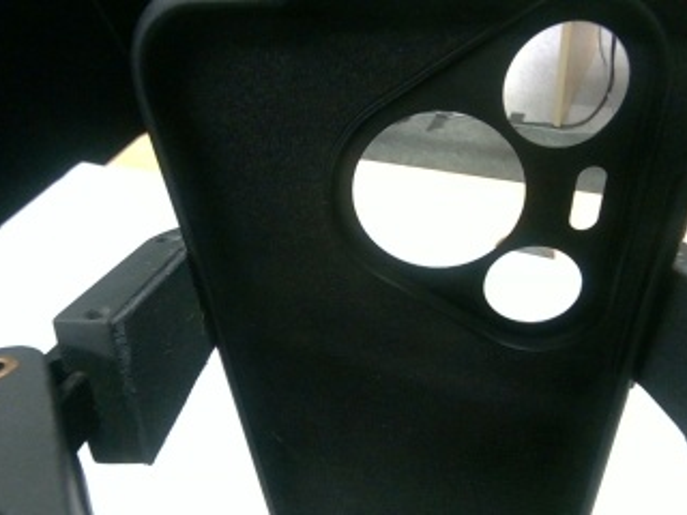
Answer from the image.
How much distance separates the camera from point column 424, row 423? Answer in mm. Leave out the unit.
90

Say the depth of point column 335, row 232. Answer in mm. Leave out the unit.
72

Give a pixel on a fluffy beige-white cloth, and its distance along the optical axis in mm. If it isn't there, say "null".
null

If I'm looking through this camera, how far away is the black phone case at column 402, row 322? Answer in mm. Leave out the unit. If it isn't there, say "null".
81

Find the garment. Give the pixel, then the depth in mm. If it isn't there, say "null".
null

